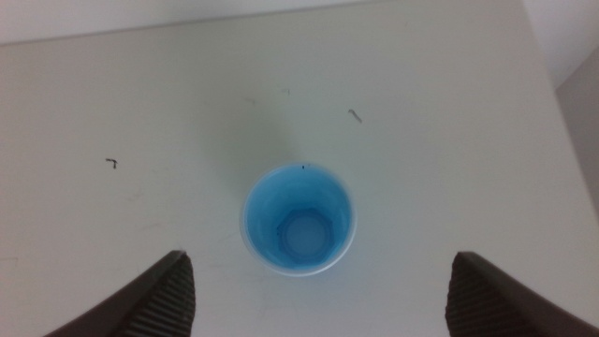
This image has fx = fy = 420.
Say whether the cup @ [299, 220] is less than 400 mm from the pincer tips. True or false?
True

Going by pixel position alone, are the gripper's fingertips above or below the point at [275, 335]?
Above

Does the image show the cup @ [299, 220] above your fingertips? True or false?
True

